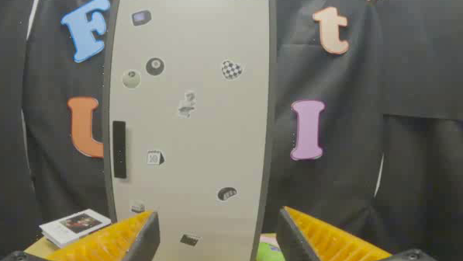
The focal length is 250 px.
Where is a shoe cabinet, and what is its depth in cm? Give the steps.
Pixel: (191, 129)
Edge pixels: (102, 120), (271, 131)
Size in the image = √((271 - 102)² + (131 - 120)²) = 169 px
Real size ≈ 38.6 cm
Depth = focal length × real size / size in the image = 250 × 38.6 / 169 = 57.1 cm
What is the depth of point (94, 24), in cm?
105.3
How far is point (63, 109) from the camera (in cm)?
104.8
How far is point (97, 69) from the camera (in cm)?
105.6
